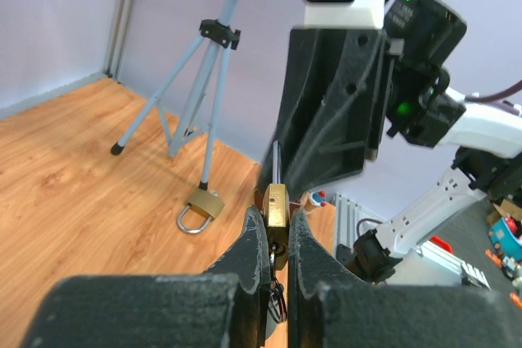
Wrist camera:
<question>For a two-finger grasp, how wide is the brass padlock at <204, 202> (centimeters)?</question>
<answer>6.5 centimetres.</answer>
